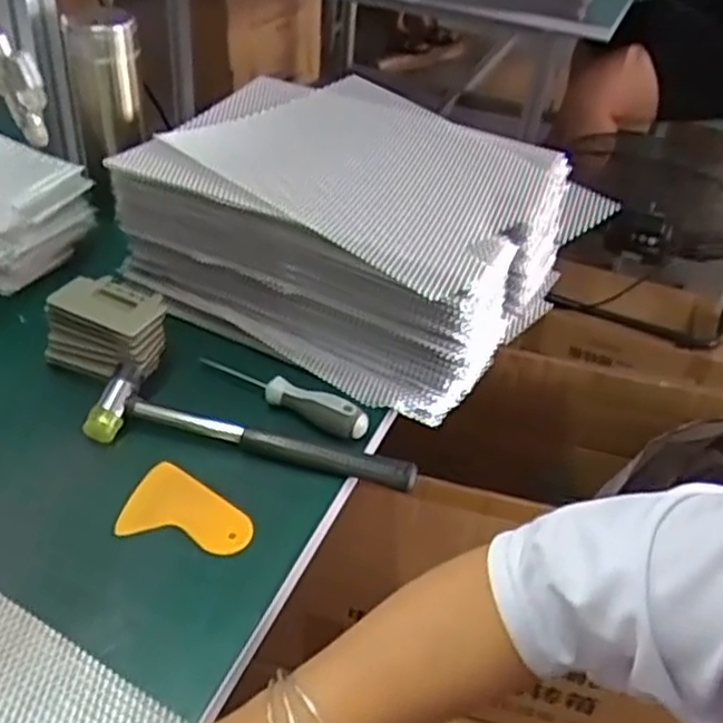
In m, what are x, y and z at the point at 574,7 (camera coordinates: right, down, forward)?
(0.404, -0.673, 1.484)

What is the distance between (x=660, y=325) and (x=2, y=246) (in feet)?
4.89

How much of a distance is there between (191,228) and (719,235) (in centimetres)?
130.6

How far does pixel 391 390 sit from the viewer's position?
0.63 metres

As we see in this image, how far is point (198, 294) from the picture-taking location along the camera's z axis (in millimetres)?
698

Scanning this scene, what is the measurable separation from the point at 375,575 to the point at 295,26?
241.5 centimetres

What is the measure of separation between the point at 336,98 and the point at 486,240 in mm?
274

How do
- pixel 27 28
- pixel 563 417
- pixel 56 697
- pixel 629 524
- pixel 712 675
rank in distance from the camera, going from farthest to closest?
pixel 563 417 > pixel 27 28 > pixel 56 697 > pixel 629 524 > pixel 712 675

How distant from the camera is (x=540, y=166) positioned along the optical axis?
0.71 meters

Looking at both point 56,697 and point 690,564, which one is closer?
point 690,564

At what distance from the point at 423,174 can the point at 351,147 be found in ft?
0.28

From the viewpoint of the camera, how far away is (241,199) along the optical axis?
609mm

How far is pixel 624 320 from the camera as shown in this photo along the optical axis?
1.76m

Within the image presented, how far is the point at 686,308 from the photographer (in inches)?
69.06

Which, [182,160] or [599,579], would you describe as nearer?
[599,579]

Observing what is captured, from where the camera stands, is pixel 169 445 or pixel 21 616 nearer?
pixel 21 616

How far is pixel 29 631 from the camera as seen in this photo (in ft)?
1.49

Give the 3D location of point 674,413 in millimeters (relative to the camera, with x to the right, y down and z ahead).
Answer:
(329, 55, 820)

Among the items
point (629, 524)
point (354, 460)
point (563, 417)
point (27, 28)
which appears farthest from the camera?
point (563, 417)

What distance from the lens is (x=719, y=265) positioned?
1669mm

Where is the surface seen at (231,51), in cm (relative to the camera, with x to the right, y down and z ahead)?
(-44.8, -106.5, 268.4)

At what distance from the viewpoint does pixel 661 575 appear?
0.32 meters

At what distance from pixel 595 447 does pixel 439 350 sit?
356 mm
